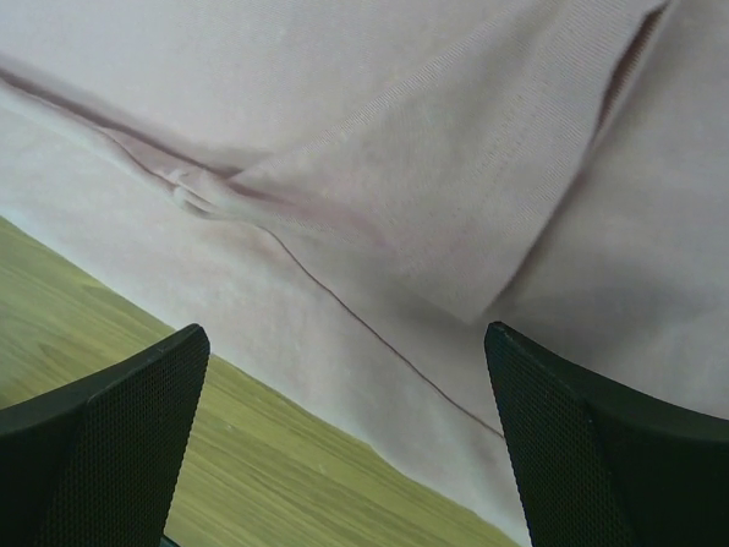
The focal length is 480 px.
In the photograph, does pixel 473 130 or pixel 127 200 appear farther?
pixel 127 200

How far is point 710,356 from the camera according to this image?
0.439ft

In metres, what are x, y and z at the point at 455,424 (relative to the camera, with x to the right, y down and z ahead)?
(0.035, 0.057, 0.183)

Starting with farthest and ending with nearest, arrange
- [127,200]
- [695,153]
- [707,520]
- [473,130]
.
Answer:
[127,200]
[473,130]
[695,153]
[707,520]

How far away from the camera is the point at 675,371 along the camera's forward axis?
0.139m

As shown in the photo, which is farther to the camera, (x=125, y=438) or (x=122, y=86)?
(x=122, y=86)

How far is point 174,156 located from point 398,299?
0.114 meters

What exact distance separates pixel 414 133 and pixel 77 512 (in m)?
0.128

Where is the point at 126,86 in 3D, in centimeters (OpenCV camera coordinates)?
(-10.2, -8.0, 20.3)

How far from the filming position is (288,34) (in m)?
0.160

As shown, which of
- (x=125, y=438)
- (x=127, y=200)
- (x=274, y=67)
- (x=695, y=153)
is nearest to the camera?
(x=125, y=438)

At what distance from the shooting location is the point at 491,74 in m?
0.135

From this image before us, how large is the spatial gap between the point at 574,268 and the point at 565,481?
2.79 inches

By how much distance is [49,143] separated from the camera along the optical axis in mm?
242

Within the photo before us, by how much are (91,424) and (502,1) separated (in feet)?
0.455

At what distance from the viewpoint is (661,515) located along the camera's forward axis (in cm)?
6.2

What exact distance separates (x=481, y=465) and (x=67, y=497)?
14.6 cm

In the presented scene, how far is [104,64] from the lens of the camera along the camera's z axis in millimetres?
204

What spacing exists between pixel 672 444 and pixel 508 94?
4.12 inches

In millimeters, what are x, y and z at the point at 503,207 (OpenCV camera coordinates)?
(42, -20, 147)

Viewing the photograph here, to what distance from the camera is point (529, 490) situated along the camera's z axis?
111 millimetres

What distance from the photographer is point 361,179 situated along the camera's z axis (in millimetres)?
166

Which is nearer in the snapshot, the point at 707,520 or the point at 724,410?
the point at 707,520
